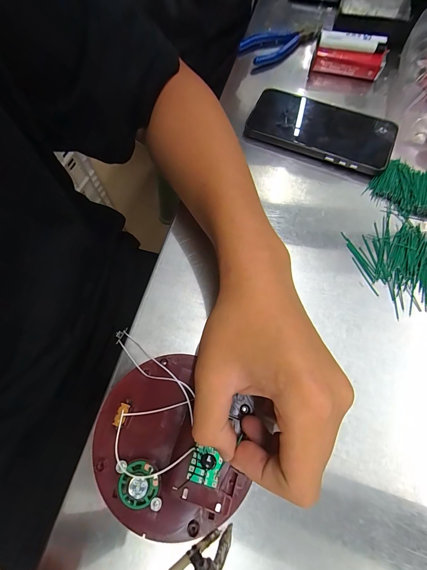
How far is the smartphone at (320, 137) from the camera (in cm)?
32.0
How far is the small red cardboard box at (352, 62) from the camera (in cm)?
35.7
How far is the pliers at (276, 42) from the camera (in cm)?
39.6
